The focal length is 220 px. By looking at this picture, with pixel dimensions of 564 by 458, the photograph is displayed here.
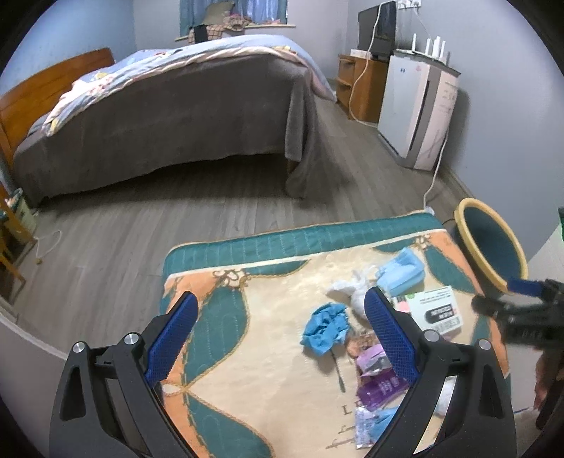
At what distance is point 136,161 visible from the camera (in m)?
0.69

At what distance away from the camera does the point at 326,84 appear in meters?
0.60

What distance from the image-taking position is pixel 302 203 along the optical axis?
0.75m

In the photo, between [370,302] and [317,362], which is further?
[317,362]

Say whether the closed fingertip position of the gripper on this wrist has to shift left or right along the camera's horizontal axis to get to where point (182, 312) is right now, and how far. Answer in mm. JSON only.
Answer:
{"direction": "left", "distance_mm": 46}

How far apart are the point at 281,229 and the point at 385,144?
889 millimetres

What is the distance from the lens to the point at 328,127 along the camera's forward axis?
49.03 inches

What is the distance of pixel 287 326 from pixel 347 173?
78.1 cm

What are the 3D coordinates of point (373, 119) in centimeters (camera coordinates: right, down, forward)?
(67.9, -84.3, 136.9)

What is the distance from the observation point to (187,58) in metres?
0.47

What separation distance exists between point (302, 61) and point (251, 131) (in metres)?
0.29

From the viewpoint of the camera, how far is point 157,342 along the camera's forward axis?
0.07 meters

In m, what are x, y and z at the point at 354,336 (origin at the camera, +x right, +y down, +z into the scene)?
(0.091, 0.133, 0.243)

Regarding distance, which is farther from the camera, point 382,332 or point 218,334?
point 218,334

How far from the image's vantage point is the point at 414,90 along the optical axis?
69.1 centimetres

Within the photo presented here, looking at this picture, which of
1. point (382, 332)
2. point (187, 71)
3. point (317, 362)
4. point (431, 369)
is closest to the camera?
point (431, 369)

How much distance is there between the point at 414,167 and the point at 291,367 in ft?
3.68

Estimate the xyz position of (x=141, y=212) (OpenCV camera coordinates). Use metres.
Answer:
(-0.549, -0.079, 0.714)

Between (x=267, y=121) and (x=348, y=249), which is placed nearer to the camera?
(x=348, y=249)

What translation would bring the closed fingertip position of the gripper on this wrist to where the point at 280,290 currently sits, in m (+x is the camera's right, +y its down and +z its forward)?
(-0.003, 0.043, 0.154)

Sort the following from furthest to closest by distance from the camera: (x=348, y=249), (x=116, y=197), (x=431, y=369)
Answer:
1. (x=116, y=197)
2. (x=348, y=249)
3. (x=431, y=369)

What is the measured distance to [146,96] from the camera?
1.715 feet

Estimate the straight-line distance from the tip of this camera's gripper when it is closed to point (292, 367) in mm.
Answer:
152

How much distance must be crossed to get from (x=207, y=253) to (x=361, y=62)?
152.5 centimetres

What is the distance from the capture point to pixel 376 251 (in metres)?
0.32

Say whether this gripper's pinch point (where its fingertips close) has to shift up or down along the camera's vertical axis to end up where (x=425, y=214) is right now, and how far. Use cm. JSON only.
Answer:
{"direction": "up", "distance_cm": 7.3}

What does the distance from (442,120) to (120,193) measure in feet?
5.16
